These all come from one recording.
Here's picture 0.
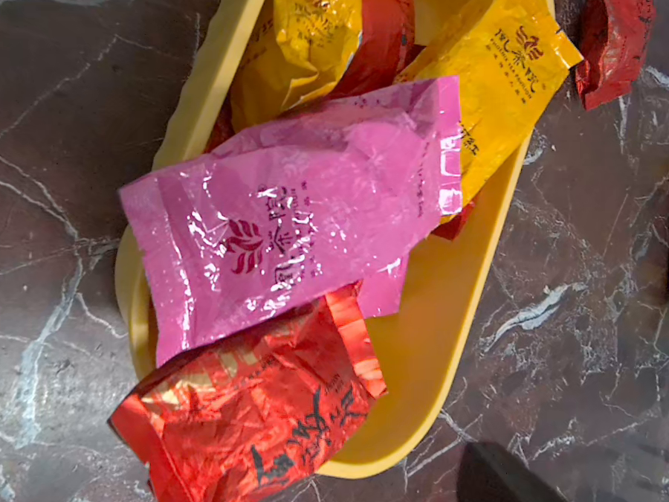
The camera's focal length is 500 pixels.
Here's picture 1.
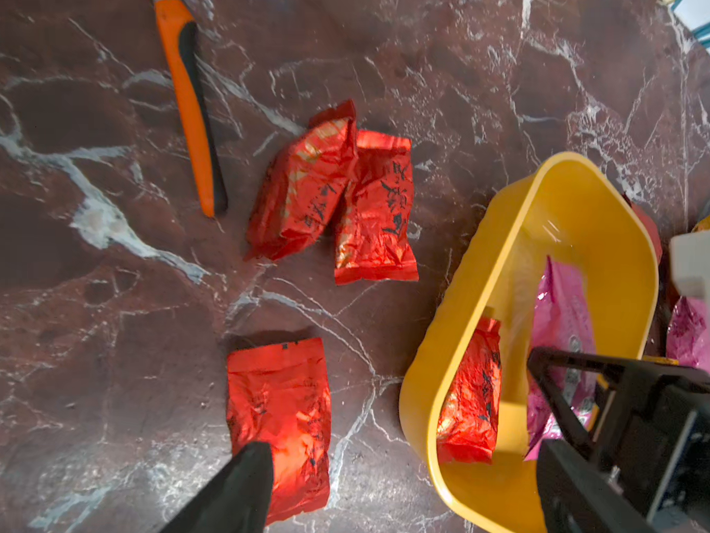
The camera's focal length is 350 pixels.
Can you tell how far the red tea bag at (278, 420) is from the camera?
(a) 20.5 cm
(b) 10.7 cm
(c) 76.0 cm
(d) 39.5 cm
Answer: a
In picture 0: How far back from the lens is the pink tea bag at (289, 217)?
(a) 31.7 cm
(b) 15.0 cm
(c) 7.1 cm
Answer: b
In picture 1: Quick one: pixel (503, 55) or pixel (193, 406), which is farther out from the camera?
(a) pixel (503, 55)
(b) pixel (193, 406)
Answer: a
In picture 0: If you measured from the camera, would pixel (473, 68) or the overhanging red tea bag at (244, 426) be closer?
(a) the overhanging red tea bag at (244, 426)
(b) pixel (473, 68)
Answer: a
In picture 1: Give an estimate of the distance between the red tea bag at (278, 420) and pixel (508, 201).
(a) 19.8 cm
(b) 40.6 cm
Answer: a
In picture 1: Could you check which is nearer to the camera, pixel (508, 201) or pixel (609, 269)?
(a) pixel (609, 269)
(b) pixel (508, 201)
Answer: b
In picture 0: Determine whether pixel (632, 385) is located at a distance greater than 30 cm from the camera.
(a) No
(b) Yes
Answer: b
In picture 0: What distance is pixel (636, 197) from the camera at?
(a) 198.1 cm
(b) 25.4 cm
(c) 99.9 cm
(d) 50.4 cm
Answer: d
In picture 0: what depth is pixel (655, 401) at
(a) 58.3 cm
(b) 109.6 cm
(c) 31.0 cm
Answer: a
